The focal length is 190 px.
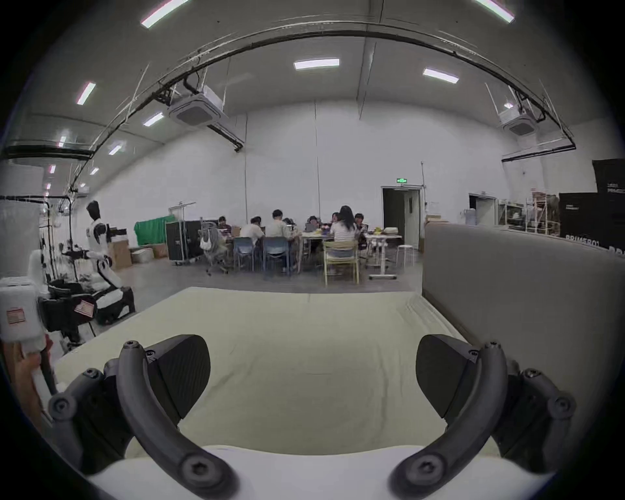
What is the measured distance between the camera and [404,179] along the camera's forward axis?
5.497 metres

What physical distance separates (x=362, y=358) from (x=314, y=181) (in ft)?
19.172

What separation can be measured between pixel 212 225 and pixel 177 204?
4950 millimetres

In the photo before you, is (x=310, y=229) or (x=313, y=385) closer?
(x=313, y=385)

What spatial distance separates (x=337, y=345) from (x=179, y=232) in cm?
542.8

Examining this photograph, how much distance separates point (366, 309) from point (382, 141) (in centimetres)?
628.6

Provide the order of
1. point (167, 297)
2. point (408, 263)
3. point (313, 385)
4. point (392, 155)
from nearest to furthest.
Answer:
point (313, 385) → point (167, 297) → point (408, 263) → point (392, 155)

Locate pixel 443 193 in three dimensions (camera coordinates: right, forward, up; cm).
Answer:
(471.4, 539.2, 205.0)

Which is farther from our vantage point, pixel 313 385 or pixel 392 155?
pixel 392 155

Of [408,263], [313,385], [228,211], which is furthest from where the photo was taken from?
[228,211]

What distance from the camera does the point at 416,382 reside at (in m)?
0.459

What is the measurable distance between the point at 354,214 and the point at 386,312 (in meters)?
5.210

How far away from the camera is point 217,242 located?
366.3 cm

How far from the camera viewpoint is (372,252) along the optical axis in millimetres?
4852

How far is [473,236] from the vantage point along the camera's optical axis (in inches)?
24.06

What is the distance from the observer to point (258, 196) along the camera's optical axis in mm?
6099

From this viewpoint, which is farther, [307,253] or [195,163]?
[195,163]

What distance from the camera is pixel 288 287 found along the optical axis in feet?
9.578

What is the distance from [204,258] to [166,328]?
19.193ft

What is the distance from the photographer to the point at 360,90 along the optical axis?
434.2 centimetres

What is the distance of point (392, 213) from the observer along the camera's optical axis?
6.456m

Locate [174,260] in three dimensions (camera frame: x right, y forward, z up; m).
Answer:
(-4.102, 4.546, -0.299)

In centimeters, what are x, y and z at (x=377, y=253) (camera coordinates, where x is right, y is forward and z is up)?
(144.3, 395.5, -7.1)
